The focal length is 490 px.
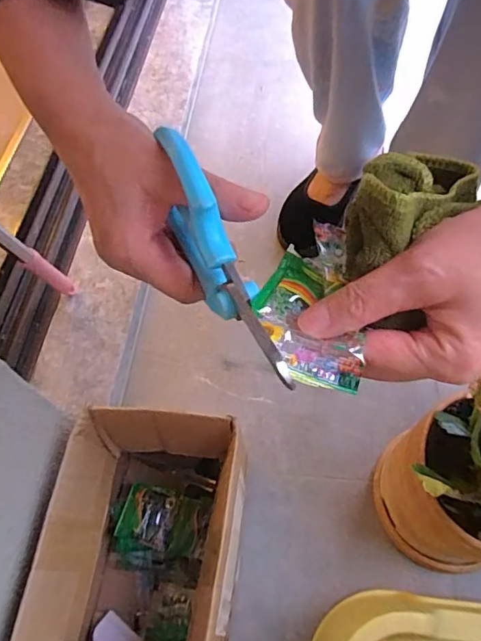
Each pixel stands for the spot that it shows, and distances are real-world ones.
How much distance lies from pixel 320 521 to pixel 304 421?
114 mm

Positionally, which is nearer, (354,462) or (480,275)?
(480,275)

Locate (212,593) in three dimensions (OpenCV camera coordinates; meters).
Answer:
(-0.021, 0.209, 0.383)

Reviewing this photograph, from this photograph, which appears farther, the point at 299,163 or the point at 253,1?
the point at 253,1

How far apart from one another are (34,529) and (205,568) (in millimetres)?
152

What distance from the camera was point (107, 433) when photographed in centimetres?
48.5

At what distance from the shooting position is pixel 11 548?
0.41 metres

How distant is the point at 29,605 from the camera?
39.4cm

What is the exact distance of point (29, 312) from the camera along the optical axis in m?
0.64

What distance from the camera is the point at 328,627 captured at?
1.544 feet

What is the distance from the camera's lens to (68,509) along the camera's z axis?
1.428 ft

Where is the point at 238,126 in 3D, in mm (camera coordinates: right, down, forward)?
(-2, -333, 830)

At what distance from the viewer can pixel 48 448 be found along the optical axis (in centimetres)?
45.9

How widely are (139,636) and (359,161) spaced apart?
57.5 cm

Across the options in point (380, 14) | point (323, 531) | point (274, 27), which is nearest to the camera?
point (380, 14)

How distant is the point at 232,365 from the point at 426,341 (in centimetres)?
43.9

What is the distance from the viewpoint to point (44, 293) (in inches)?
25.81

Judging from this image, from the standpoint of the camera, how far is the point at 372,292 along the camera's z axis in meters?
0.21

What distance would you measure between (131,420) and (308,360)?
0.29m

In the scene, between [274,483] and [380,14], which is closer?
[380,14]

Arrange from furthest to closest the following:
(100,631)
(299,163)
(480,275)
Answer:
(299,163), (100,631), (480,275)

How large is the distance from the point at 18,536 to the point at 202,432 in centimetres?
17.2

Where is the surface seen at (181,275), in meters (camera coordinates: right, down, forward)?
(-0.031, -0.025, 0.265)
